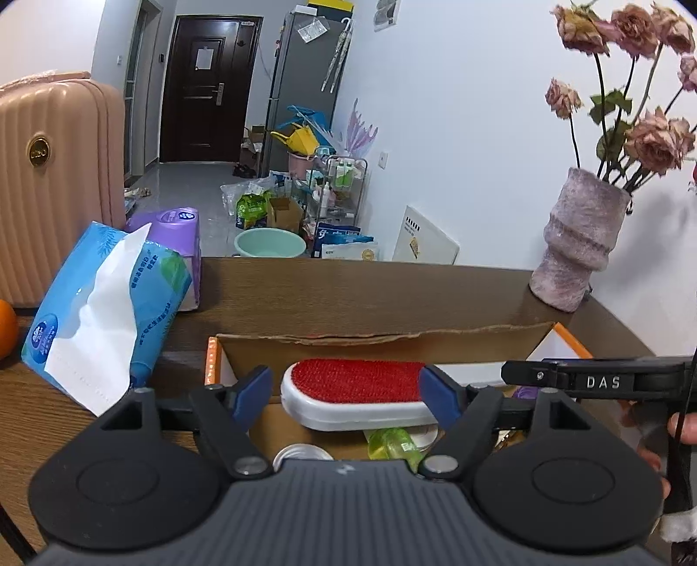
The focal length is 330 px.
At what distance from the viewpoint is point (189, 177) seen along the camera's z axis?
3.33 metres

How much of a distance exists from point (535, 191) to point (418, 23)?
1197mm

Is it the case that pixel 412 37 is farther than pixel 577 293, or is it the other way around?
pixel 412 37

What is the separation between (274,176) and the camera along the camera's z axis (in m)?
2.52

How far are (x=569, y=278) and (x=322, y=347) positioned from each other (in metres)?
0.47

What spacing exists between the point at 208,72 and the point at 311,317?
175.56 inches

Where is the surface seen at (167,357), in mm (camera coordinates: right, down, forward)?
(-161, 60, 256)

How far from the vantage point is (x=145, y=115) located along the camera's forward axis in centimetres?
278.4

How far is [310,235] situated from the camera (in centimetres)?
194.7

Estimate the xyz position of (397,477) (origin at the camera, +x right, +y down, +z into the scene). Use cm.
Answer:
(1.0, 3.6, 5.5)

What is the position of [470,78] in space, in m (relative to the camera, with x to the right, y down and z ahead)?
(0.468, -0.806, 0.983)

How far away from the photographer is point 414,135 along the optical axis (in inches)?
54.19

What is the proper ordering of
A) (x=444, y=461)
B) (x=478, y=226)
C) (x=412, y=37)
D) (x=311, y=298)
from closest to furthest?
(x=444, y=461), (x=311, y=298), (x=478, y=226), (x=412, y=37)

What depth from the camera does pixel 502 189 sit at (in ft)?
3.01

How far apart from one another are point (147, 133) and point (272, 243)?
2860mm

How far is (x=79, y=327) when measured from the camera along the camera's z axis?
167 mm

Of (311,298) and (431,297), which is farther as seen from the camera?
(431,297)

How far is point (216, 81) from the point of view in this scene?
337.0 cm

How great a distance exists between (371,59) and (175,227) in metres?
2.11

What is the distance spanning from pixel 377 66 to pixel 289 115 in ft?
3.20

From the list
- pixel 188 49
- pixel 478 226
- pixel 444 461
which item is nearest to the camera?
pixel 444 461

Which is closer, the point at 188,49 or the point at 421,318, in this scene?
the point at 421,318

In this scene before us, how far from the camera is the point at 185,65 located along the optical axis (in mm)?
3097
